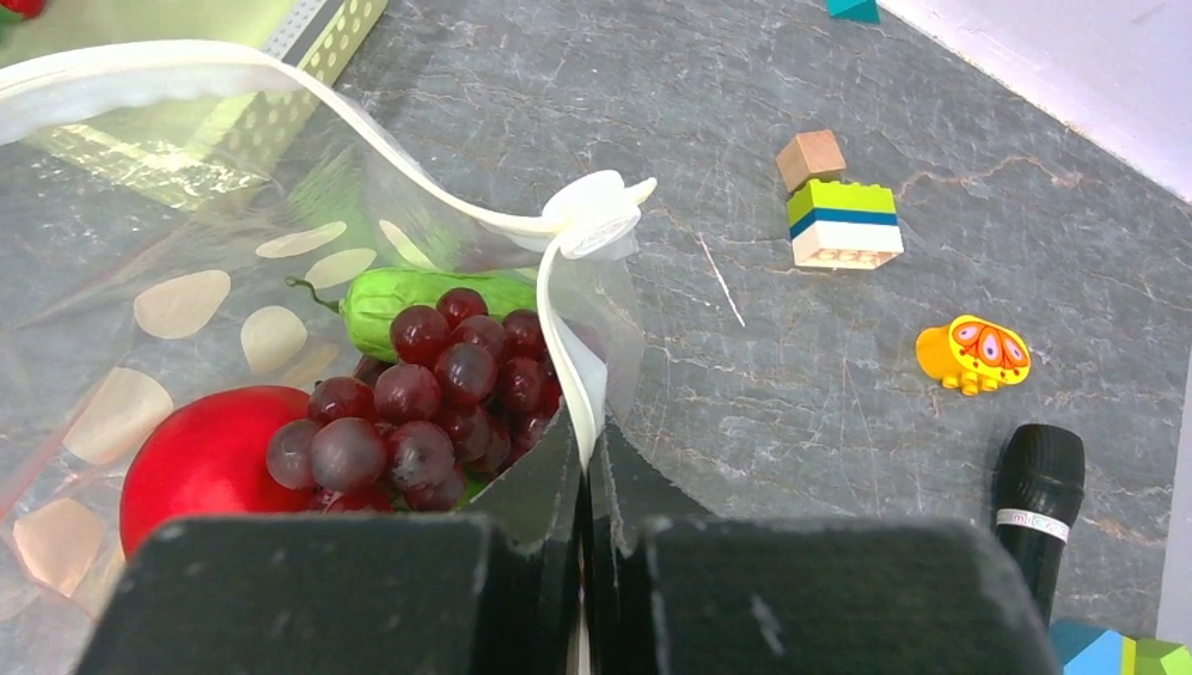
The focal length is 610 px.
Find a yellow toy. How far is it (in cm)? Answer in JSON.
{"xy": [974, 357], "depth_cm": 39.4}
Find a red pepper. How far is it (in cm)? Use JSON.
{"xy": [196, 471], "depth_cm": 17.2}
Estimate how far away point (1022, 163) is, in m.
0.499
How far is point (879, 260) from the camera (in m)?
0.421
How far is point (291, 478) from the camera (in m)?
0.171
